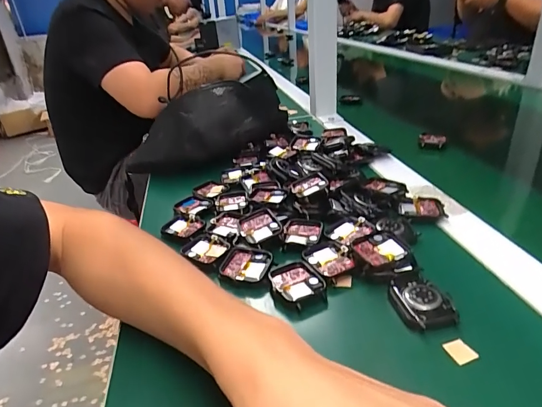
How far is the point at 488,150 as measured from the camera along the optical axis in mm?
1205

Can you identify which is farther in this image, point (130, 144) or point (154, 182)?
point (130, 144)

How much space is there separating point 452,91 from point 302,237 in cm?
136.0

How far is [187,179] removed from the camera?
56.2cm

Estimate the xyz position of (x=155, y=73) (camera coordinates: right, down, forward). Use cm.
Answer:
(-25.3, -28.4, 81.3)

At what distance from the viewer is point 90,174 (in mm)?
1133

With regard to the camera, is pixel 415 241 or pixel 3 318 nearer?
pixel 3 318

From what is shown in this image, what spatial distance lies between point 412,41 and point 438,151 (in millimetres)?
945

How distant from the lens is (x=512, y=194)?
89.7 centimetres

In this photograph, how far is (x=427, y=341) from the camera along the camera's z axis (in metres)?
0.27

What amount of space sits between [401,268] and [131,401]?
0.22 meters

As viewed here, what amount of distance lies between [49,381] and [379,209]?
1.21 m

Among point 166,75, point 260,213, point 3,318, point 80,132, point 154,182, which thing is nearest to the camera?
point 3,318

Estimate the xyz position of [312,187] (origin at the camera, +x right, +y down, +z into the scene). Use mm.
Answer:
(43, -17, 412)

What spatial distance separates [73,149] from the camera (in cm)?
112.1

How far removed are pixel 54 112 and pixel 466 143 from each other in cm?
124.2

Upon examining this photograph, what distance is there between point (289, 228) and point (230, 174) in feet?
0.52

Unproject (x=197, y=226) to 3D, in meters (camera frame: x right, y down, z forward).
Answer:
(-0.079, 0.025, 0.404)

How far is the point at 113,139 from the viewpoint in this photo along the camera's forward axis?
1006mm

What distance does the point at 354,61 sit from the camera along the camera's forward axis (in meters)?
1.95

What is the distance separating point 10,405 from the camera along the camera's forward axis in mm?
1054

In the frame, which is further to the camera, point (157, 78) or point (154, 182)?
point (157, 78)

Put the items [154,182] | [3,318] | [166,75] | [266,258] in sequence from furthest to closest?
[166,75]
[154,182]
[266,258]
[3,318]
